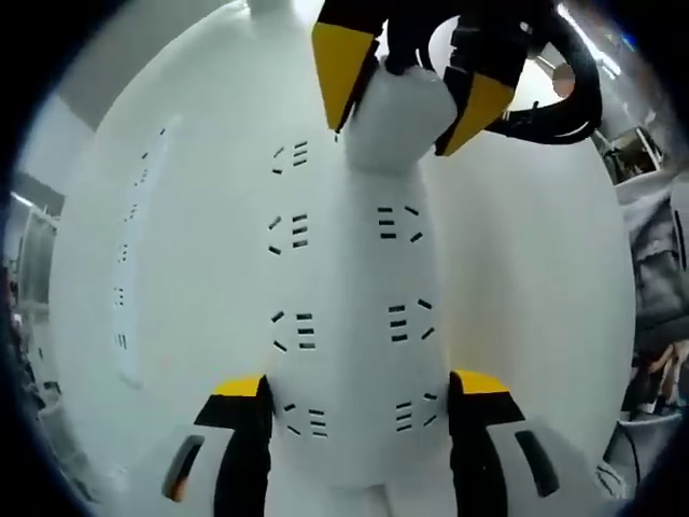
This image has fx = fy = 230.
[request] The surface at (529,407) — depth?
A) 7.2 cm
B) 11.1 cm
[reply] B) 11.1 cm
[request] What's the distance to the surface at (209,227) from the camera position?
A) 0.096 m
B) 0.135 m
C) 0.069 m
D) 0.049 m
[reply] B) 0.135 m
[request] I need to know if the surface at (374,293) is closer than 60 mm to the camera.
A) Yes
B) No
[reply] B) No
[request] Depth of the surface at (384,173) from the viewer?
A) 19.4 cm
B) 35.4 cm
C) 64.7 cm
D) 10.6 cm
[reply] D) 10.6 cm
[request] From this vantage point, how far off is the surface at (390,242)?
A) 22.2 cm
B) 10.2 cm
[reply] B) 10.2 cm
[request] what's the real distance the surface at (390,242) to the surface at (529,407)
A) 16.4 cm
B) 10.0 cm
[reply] A) 16.4 cm
